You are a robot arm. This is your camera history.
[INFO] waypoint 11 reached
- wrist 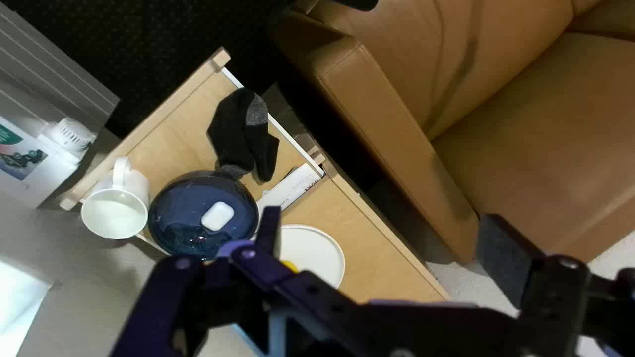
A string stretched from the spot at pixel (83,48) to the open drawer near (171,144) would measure 753mm.
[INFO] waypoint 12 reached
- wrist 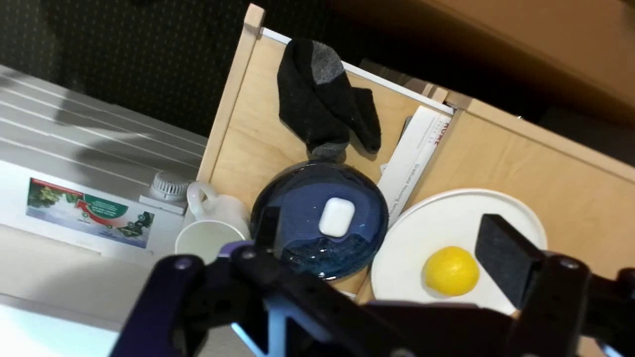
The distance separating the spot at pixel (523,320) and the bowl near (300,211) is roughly 481mm.
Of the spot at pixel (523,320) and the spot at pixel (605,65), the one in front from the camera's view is the spot at pixel (523,320).
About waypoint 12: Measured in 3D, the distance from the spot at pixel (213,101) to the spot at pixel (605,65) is 995mm.
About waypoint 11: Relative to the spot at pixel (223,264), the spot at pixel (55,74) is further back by 773mm.
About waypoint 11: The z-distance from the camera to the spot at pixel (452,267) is 1044mm.
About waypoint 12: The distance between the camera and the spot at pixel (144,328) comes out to 82mm.
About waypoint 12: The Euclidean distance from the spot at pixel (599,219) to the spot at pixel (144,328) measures 661mm.
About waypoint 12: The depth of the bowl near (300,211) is 556mm.
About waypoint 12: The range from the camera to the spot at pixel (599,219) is 552mm.
